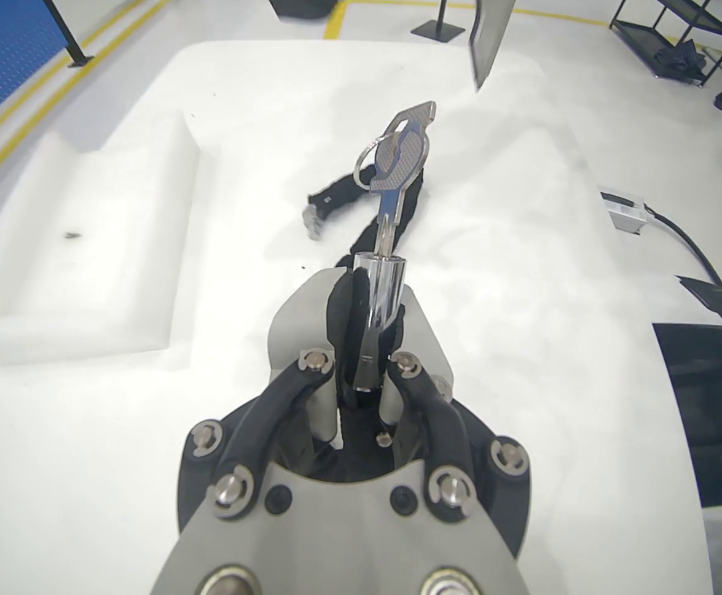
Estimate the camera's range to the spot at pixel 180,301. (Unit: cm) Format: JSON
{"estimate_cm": 24.5}
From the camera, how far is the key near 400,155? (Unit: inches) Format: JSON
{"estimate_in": 4.2}
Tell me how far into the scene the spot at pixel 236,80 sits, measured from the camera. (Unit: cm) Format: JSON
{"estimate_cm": 40.9}
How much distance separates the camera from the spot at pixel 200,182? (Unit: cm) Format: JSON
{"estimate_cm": 31.1}
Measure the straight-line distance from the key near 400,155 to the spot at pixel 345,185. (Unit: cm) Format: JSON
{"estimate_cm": 20.5}
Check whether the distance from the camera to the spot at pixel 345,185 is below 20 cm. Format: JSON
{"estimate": false}
